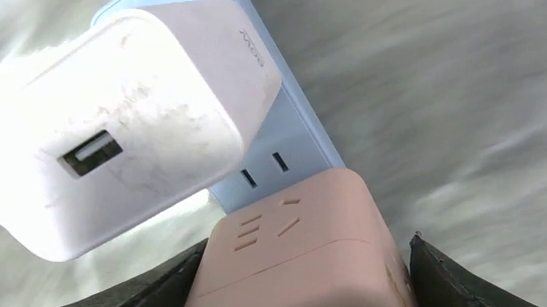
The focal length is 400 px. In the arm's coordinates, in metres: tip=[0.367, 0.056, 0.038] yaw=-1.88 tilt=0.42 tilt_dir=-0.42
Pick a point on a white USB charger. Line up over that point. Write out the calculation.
White USB charger: at (141, 122)
Spot straight below the gripper: (313, 248)
Gap right in the picture ≈ -0.032 m
Gap up in the picture ≈ 0.063 m
Picture right, in the arm's axes = (cos(yaw), sin(yaw)) = (cos(-1.88), sin(-1.88)) = (-0.304, -0.953)
Picture up, in the arm's axes = (-sin(yaw), cos(yaw)) = (0.953, -0.304)
Move = gap right × picture right + gap up × picture up = -0.032 × (-0.304, -0.953) + 0.063 × (0.953, -0.304) = (0.070, 0.011) m
Goal = tip + move = (0.367, 0.056) + (0.070, 0.011) = (0.437, 0.067) m
Distance to move = √(0.070² + 0.011²) = 0.071 m
Lined up to begin with (within 0.02 m)? 0.071 ≥ 0.02, so no
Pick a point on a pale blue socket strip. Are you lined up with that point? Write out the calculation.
Pale blue socket strip: at (297, 131)
Spot straight below the gripper: (313, 248)
Gap right in the picture ≈ -0.005 m
Gap up in the picture ≈ 0.042 m
Picture right, in the arm's axes = (cos(yaw), sin(yaw)) = (cos(-1.88), sin(-1.88)) = (-0.304, -0.953)
Picture up, in the arm's axes = (-sin(yaw), cos(yaw)) = (0.953, -0.304)
Move = gap right × picture right + gap up × picture up = -0.005 × (-0.304, -0.953) + 0.042 × (0.953, -0.304) = (0.042, -0.008) m
Goal = tip + move = (0.367, 0.056) + (0.042, -0.008) = (0.409, 0.048) m
Distance to move = √(0.042² + (-0.008)²) = 0.043 m
Lined up (within 0.02 m)? 0.043 ≥ 0.02, so no
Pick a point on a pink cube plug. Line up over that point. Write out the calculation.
Pink cube plug: at (311, 303)
Spot straight below the gripper: (313, 248)
Gap right in the picture ≈ -0.001 m
Gap up in the picture ≈ 0.025 m, ignoring height (the point only appears below the landing spot because of the viewpoint)
Picture right, in the arm's axes = (cos(yaw), sin(yaw)) = (cos(-1.88), sin(-1.88)) = (-0.304, -0.953)
Picture up, in the arm's axes = (-sin(yaw), cos(yaw)) = (0.953, -0.304)
Move = gap right × picture right + gap up × picture up = -0.001 × (-0.304, -0.953) + 0.025 × (0.953, -0.304) = (0.024, -0.007) m
Goal = tip + move = (0.367, 0.056) + (0.024, -0.007) = (0.391, 0.049) m
Distance to move = √(0.024² + (-0.007)²) = 0.025 m
Lined up to begin with (within 0.02 m)? 0.025 ≥ 0.02, so no
